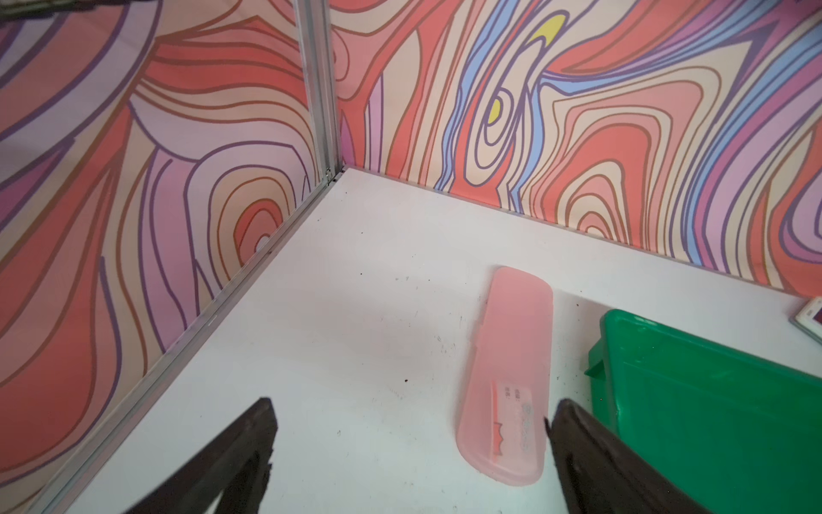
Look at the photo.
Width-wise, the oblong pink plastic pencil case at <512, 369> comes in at 84 millimetres.
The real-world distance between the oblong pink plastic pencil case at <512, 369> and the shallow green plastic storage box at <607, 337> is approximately 93 millimetres.
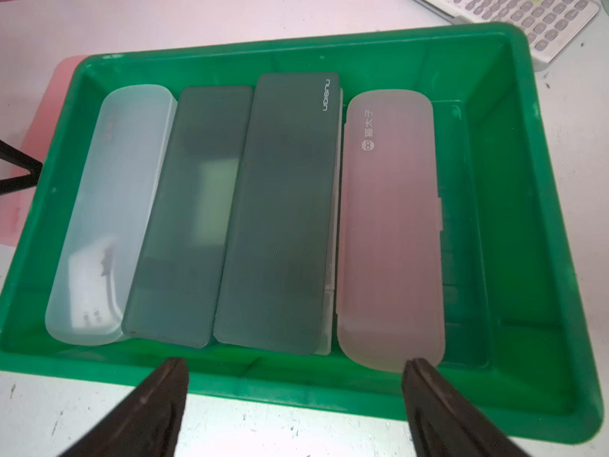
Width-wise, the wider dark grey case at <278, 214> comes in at 82 millimetres.
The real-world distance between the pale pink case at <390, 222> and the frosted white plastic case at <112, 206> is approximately 235 millimetres.
